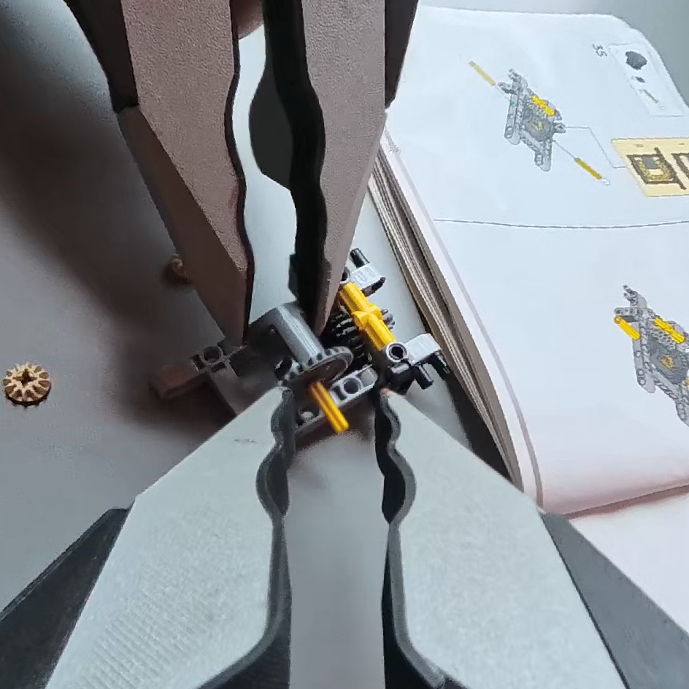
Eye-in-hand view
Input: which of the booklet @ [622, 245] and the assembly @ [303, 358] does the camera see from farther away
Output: The booklet
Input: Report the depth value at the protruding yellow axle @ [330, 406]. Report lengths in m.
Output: ~0.171m
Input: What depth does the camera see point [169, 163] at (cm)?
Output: ~14.9cm
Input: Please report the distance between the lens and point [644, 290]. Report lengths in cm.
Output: ~25.6cm
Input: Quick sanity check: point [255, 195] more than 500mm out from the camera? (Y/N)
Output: N
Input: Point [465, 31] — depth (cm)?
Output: ~33.4cm
